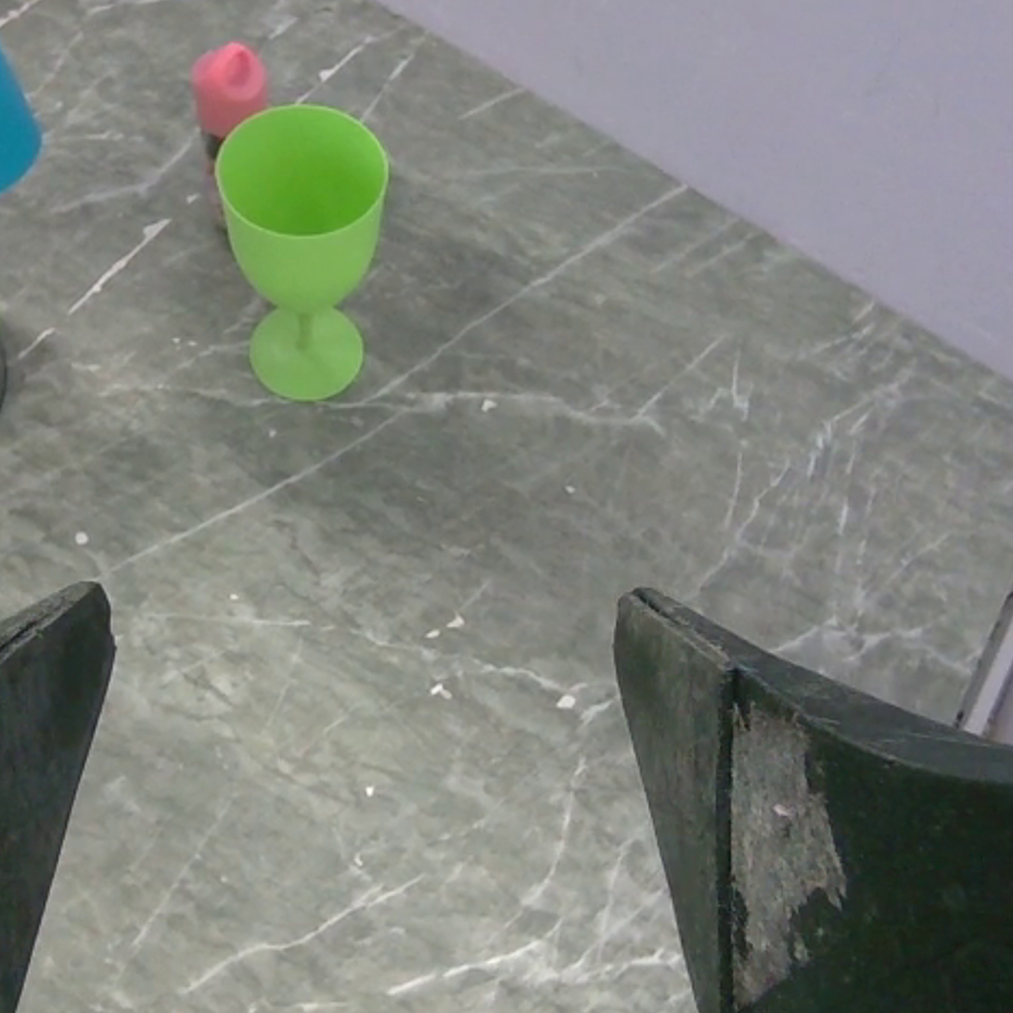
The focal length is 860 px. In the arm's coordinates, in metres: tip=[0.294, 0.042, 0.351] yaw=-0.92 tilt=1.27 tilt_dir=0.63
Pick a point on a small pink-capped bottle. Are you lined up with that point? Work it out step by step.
Small pink-capped bottle: at (228, 77)
Where the gripper would land, going straight down: (344, 764)
Gap right in the image ≈ -0.078 m
Gap up in the image ≈ 0.360 m
Image right, in the arm's axes = (cos(yaw), sin(yaw)) = (cos(-0.92), sin(-0.92)) = (0.606, -0.796)
Image up, in the arm's axes = (-sin(yaw), cos(yaw)) = (0.796, 0.606)
Move = gap right * image right + gap up * image up = -0.078 * (0.606, -0.796) + 0.360 * (0.796, 0.606) = (0.239, 0.280) m
Goal = tip + move = (0.294, 0.042) + (0.239, 0.280) = (0.533, 0.322) m
Distance to move = sqrt(0.239^2 + 0.280^2) = 0.368 m
Lined up (within 0.02 m)? 0.368 >= 0.02, so no
